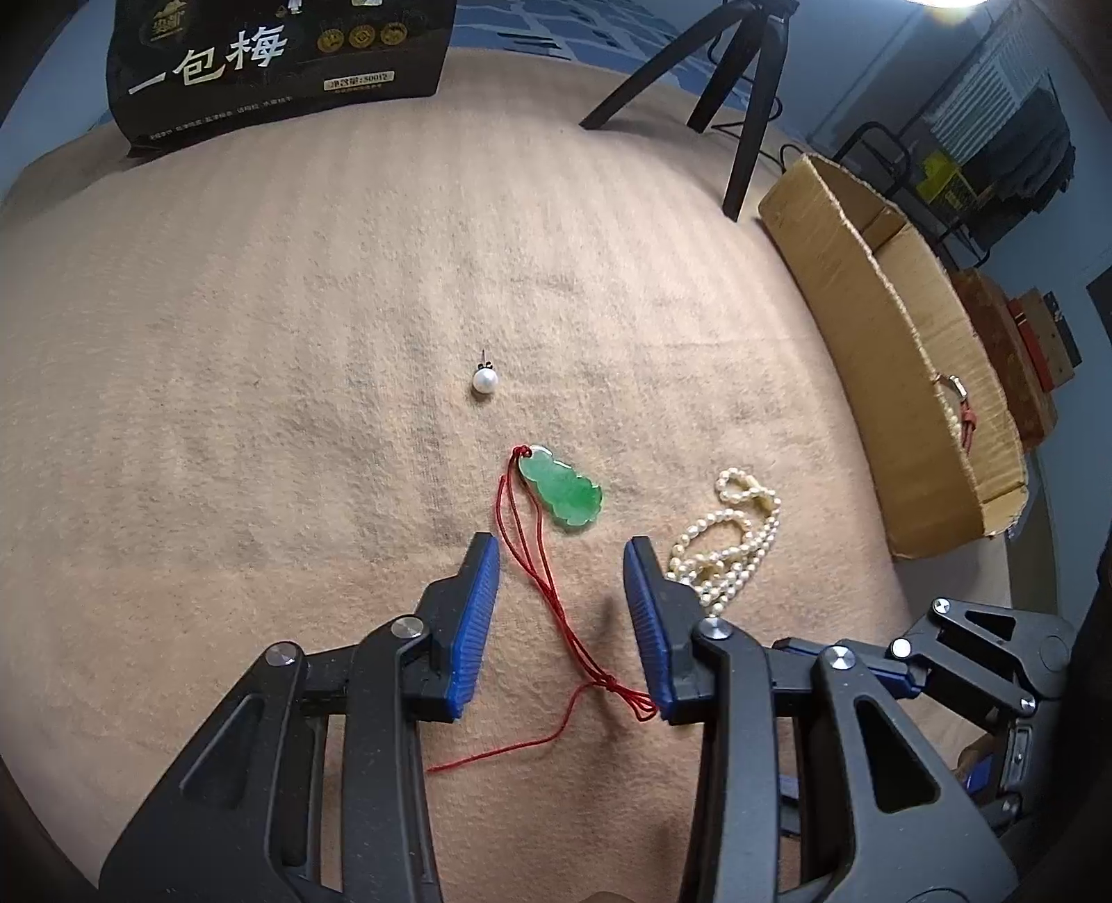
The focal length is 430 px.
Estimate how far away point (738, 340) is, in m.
0.19
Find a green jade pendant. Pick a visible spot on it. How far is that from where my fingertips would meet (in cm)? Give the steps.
Where the fingertips would meet: pixel (556, 550), depth ~ 13.1 cm
Green jade pendant: pixel (573, 499), depth ~ 13.8 cm
Forward = object depth - fingertip depth = 13.8 - 13.1 = 0.7 cm
Right of the fingertips ~ 0.6 cm
Down from the fingertips ~ -1.5 cm
Distance = sqrt(forward**2 + right**2 + down**2) = sqrt(0.7**2 + 0.6**2 + (-1.5)**2) = 1.8 cm
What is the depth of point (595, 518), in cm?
13.9
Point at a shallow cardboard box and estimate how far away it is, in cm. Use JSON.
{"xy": [889, 315], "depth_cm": 16.1}
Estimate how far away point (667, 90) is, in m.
0.32
